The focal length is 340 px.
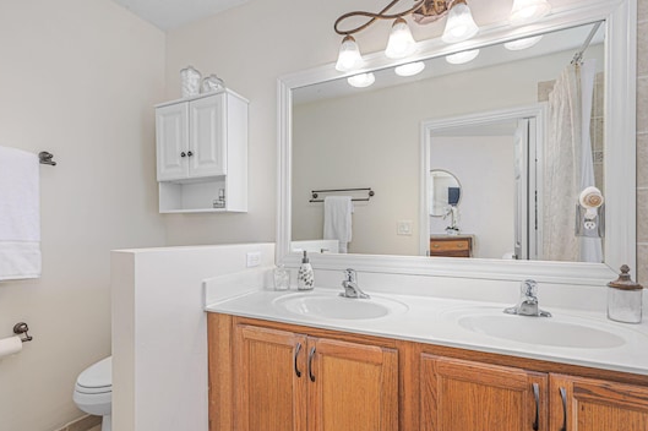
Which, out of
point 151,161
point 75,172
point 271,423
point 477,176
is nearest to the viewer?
point 271,423

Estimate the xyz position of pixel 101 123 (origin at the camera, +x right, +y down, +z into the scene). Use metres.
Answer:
(-1.38, -0.57, 2.06)

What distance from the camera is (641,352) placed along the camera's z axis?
3.04ft

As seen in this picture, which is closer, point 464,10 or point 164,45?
point 464,10

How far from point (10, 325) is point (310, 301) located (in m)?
1.49

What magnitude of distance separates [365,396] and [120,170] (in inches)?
79.5

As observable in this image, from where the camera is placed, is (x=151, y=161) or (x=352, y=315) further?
(x=151, y=161)

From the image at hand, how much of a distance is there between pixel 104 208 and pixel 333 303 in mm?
1558

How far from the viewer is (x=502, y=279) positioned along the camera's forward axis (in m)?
1.47

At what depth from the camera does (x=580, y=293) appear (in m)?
1.34

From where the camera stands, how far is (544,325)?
1246mm

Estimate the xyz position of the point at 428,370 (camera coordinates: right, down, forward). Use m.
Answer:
(0.33, 0.49, 1.06)

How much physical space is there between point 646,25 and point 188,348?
2.16 meters

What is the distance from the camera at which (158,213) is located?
243 centimetres

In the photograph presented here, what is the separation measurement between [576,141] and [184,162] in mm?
1998

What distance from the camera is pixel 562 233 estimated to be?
4.58ft

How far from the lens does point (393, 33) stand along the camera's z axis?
5.31 feet

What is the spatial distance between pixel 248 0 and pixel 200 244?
5.25 feet

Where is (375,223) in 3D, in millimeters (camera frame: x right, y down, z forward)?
(267, 43, 1761)

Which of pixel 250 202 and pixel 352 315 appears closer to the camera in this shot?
pixel 352 315

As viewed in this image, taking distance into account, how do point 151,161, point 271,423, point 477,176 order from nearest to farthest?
point 271,423 < point 477,176 < point 151,161

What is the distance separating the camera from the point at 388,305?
4.84 feet

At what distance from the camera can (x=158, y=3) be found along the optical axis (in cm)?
214
